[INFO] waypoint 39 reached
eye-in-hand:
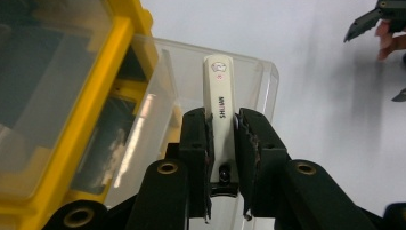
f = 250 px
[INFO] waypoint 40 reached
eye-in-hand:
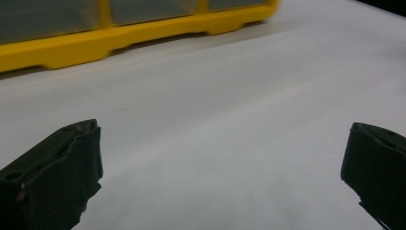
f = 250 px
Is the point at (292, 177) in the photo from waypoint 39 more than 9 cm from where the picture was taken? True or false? false
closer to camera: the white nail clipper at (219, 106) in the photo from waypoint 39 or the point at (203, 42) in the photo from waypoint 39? the white nail clipper at (219, 106) in the photo from waypoint 39
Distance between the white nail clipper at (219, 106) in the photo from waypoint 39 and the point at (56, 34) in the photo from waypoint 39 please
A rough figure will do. 9 cm
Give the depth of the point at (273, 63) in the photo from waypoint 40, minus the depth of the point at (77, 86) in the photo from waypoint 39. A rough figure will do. 16 cm
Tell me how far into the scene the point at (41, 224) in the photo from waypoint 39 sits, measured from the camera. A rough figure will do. 11 cm
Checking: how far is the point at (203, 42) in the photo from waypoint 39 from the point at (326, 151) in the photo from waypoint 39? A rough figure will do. 25 cm
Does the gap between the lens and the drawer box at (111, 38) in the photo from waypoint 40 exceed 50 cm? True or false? false
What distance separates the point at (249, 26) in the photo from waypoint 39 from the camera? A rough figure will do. 42 cm
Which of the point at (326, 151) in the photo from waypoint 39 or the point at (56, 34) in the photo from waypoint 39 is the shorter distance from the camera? the point at (56, 34) in the photo from waypoint 39
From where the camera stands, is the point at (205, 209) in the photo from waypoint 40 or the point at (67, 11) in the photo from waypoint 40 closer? the point at (205, 209) in the photo from waypoint 40
